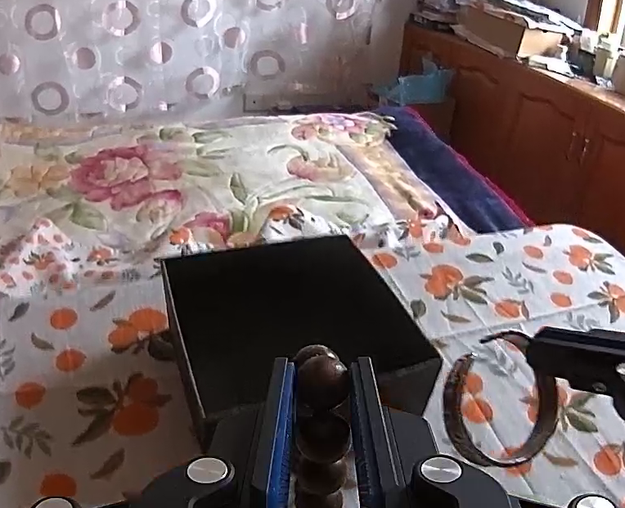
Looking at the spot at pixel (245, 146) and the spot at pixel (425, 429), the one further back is the spot at pixel (245, 146).
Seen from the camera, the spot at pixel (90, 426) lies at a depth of 25.9 cm.
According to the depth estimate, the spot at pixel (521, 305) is 38.7 cm from the camera.
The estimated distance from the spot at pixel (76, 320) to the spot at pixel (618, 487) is 37.8 cm.
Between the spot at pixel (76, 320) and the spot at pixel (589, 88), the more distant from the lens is the spot at pixel (589, 88).
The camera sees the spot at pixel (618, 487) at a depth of 24.2 cm.
